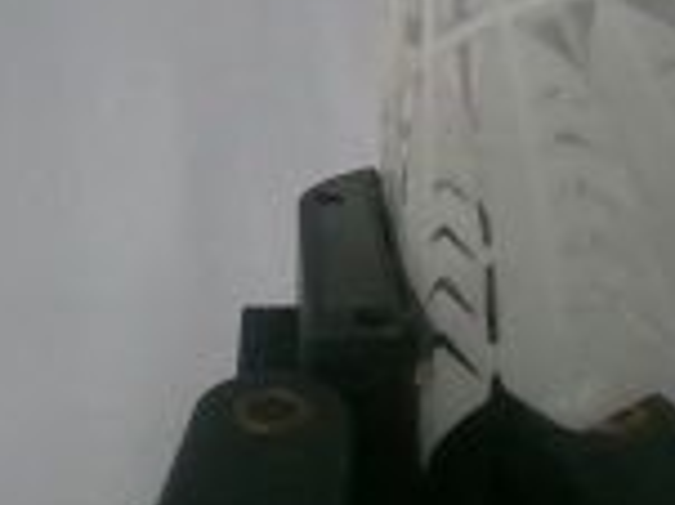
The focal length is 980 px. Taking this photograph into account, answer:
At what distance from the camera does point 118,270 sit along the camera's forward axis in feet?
0.63

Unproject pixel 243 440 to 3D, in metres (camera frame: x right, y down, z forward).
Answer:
(-0.007, 0.013, 0.068)

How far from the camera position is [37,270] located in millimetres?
193

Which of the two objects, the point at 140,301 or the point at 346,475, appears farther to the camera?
the point at 140,301

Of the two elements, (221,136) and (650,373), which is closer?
(650,373)

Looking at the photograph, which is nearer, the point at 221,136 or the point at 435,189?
the point at 435,189

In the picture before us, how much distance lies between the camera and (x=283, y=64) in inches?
7.36

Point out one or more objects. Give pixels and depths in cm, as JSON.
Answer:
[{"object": "plastic skirt", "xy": [637, 207], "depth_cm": 6.6}]

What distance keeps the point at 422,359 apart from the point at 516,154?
20 mm

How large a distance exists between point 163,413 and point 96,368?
16mm

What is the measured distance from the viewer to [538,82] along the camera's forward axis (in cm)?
6.8

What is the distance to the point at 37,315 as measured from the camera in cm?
19.3

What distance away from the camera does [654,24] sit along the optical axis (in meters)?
0.07

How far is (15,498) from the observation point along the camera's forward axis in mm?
195

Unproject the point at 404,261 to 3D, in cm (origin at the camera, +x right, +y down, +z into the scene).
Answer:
(0.6, 0.1, 8.3)

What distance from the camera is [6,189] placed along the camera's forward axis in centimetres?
19.3

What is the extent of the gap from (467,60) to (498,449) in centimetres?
3.0
